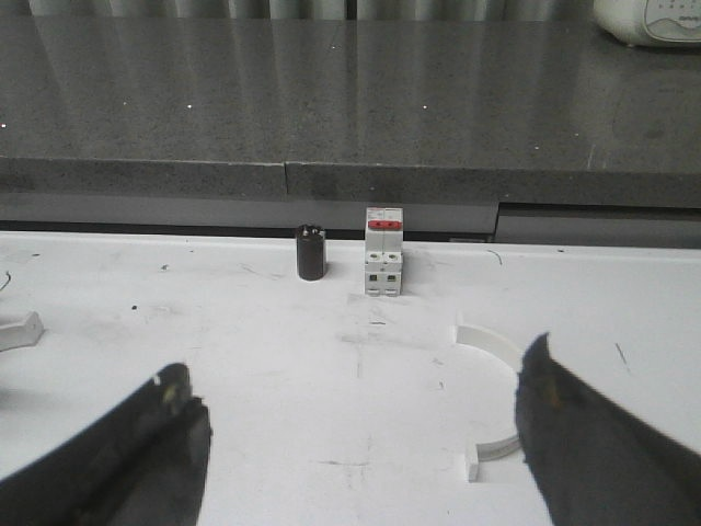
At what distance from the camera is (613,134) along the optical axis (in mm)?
602

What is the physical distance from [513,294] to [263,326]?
0.245 m

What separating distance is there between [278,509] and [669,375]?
0.331 m

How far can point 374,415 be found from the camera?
16.42 inches

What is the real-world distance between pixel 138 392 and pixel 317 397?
1.137ft

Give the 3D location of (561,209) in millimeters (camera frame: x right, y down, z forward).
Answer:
(230, -43, 582)

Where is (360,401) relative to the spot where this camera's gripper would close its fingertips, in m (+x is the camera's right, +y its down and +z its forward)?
(0.008, 0.088, 0.312)

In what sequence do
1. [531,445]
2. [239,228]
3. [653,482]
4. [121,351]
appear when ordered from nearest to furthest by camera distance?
1. [653,482]
2. [531,445]
3. [121,351]
4. [239,228]

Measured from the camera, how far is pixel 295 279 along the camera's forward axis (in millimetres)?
554

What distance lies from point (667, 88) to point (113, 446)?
0.828 m

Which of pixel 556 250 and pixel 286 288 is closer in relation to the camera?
pixel 286 288

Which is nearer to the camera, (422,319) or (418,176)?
(422,319)

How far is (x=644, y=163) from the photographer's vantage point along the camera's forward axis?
1.783 feet

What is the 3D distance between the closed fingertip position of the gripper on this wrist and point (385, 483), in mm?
286

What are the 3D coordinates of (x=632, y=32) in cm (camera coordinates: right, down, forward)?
(44.9, -34.3, 85.5)

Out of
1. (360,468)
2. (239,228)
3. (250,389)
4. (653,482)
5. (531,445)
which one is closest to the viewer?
(653,482)

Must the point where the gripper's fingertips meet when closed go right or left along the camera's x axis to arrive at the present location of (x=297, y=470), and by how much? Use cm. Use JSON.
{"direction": "left", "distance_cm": 3.8}

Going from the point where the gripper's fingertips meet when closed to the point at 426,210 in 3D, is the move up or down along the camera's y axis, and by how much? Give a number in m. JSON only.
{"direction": "up", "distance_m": 0.075}

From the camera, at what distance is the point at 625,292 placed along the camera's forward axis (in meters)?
0.533

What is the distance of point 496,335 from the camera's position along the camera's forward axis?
1.505ft

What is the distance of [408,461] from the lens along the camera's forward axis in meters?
0.384

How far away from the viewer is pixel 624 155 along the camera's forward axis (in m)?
0.560

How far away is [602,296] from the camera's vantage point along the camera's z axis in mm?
529

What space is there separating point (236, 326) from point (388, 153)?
0.780 feet

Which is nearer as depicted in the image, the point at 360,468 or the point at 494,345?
the point at 360,468

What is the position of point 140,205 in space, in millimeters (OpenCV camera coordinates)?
(-231, -50, 608)

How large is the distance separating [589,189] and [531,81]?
269mm
